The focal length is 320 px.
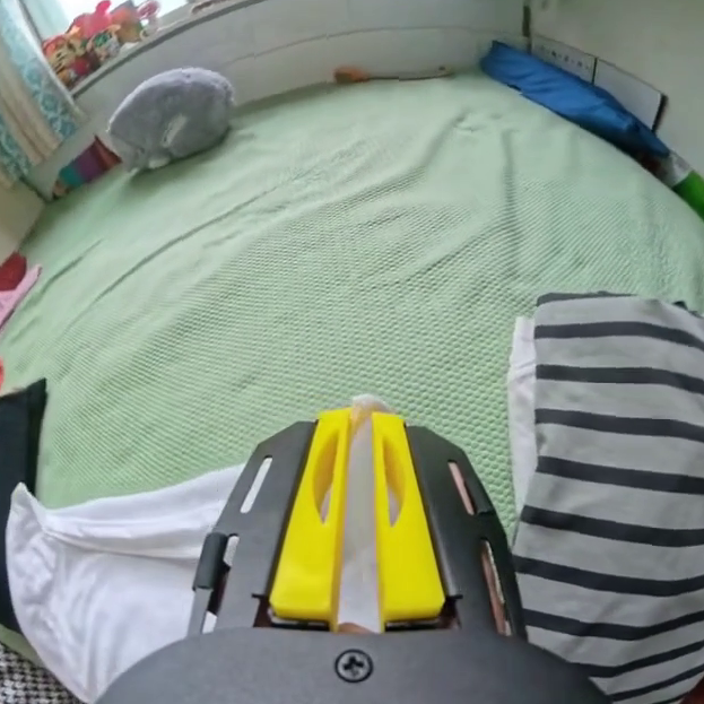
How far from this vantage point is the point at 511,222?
1.345 feet

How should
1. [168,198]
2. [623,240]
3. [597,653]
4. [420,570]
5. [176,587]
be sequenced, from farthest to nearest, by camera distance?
[168,198] → [623,240] → [176,587] → [597,653] → [420,570]

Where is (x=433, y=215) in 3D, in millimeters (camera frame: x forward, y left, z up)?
(438, -114, 202)

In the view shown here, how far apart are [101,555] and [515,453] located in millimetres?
504

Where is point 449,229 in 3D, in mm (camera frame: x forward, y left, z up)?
(415, -129, 172)

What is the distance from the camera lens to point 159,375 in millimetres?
390

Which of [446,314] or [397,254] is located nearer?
[446,314]

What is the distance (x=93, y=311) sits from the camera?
0.519 m

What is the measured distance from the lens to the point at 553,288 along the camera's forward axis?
0.342 metres

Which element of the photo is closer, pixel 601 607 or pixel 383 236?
pixel 601 607

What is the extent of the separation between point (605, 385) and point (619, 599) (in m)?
0.158

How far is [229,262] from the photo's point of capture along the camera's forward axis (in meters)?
0.470

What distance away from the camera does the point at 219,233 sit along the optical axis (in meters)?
0.538

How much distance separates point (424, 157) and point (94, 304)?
69.6cm

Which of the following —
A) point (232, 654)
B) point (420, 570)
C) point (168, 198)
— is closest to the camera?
point (232, 654)

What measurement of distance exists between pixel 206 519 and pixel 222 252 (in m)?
0.404

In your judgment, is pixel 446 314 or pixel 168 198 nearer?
pixel 446 314

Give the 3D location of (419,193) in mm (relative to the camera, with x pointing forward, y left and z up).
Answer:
(475, -103, 255)

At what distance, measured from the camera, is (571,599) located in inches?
5.39

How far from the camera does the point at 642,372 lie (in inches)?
6.80

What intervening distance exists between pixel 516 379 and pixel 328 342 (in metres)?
0.196

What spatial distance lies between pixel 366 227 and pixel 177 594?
0.517 metres

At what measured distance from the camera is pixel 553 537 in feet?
0.543
